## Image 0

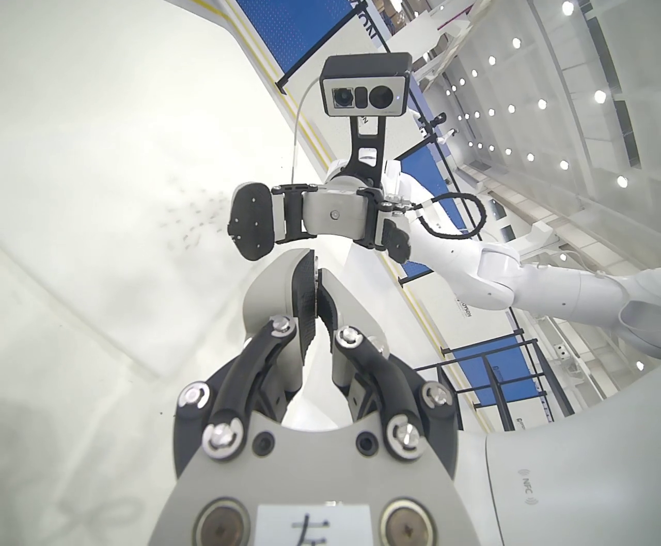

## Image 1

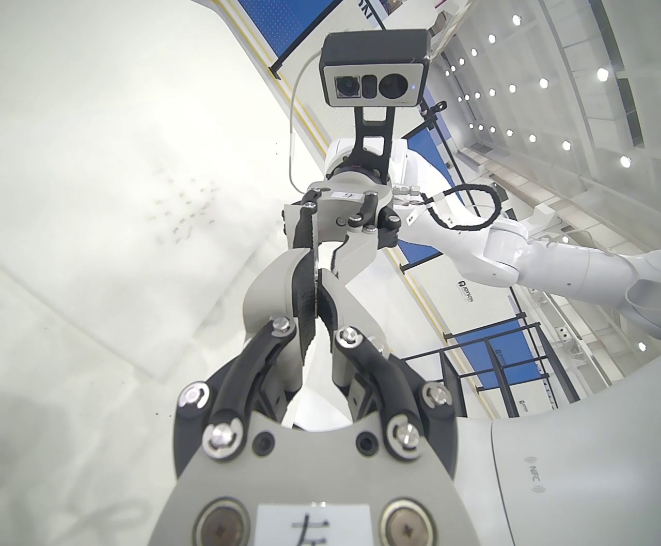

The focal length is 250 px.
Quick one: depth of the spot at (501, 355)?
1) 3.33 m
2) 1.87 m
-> 1
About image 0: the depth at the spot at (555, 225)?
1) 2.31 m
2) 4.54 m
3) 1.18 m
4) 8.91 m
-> 2
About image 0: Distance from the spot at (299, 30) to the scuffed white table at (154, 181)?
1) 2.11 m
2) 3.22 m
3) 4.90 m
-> 2
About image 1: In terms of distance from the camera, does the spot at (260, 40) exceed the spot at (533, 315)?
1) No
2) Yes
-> 1
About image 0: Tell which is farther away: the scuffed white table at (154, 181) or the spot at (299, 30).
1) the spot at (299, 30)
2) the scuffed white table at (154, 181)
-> 1
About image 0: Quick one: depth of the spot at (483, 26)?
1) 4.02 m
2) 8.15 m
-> 1
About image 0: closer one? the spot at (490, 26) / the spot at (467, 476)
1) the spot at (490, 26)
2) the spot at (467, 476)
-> 2
